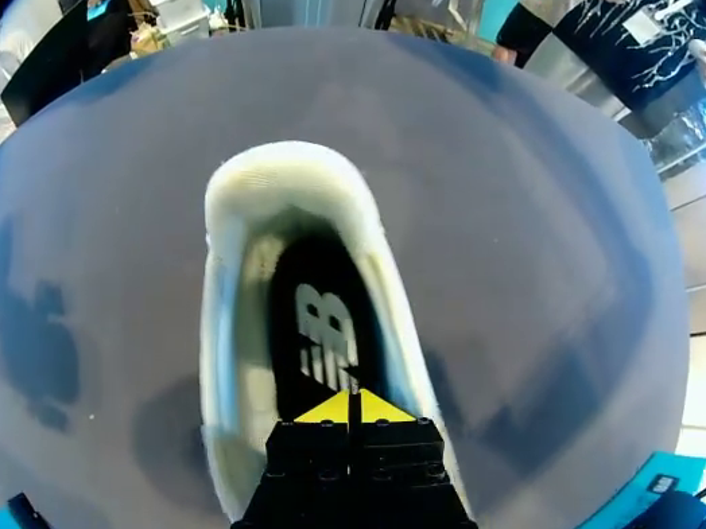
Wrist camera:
* **camera-nearest of the spot at pixel (557, 78) and the spot at pixel (528, 113):** the spot at pixel (528, 113)
* **the spot at pixel (483, 178) or the spot at pixel (214, 299) farther away:** the spot at pixel (483, 178)
* **dist the spot at pixel (391, 136) to the spot at pixel (483, 178):** 9 centimetres
* **the spot at pixel (391, 136) camera distance:** 21 centimetres
